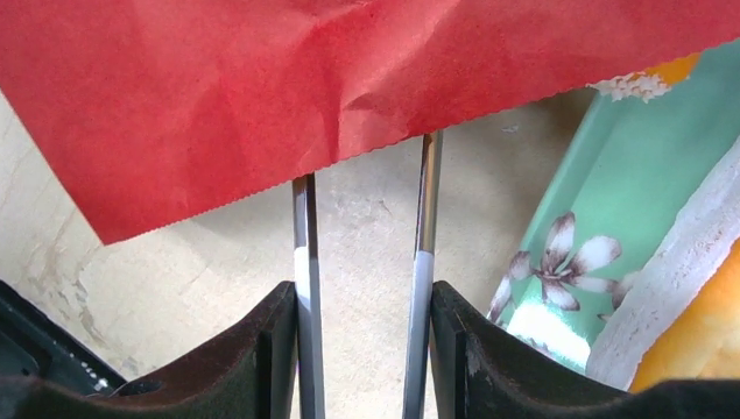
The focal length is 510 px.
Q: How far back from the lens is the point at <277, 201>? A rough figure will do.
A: 236 millimeters
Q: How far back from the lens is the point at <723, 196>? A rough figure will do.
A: 145 millimeters
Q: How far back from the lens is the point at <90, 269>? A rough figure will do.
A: 290 millimeters
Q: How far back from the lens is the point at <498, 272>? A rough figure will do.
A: 206 millimeters
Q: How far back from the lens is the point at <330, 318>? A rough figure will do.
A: 239 millimeters
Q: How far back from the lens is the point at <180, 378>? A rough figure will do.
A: 75 millimeters
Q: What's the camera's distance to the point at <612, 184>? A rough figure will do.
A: 182 millimeters
